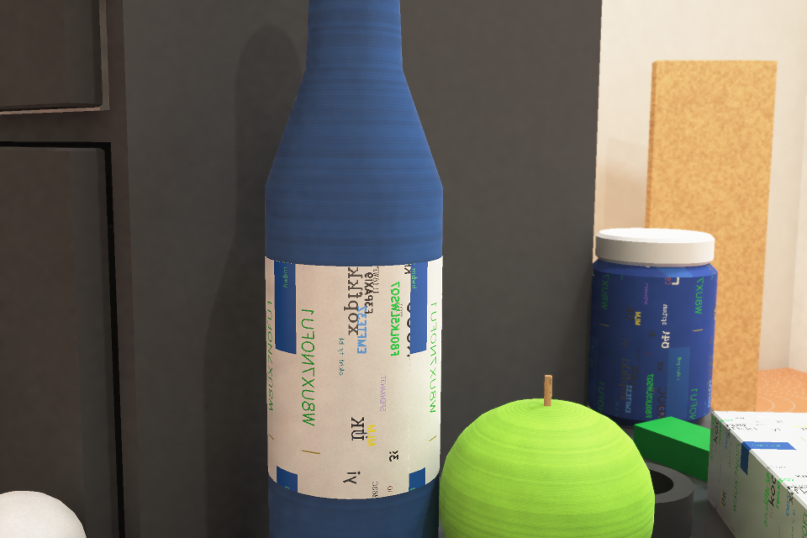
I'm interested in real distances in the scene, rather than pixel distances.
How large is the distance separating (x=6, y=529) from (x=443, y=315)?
0.667 ft

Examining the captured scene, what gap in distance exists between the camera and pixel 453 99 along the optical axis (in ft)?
1.31

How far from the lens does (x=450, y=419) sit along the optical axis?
41.9cm

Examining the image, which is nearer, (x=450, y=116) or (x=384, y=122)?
(x=384, y=122)

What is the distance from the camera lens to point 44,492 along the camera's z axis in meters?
0.32

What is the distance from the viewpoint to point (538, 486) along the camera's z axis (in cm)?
27.2

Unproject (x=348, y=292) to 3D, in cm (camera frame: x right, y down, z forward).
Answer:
(-1.7, 0.7, 27.8)

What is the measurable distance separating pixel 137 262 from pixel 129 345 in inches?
1.08

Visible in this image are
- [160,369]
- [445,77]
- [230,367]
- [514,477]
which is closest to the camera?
[514,477]

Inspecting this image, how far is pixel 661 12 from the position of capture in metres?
3.41

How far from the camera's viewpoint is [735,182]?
9.387ft

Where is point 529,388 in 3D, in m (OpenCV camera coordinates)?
(0.065, 0.062, 0.465)

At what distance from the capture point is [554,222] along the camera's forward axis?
1.532ft

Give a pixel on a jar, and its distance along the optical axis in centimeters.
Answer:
(652, 325), 47.7 centimeters

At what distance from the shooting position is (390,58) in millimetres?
288

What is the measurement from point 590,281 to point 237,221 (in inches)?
9.64

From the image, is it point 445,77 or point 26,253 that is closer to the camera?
point 26,253

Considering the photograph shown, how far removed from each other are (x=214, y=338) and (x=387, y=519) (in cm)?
8.7
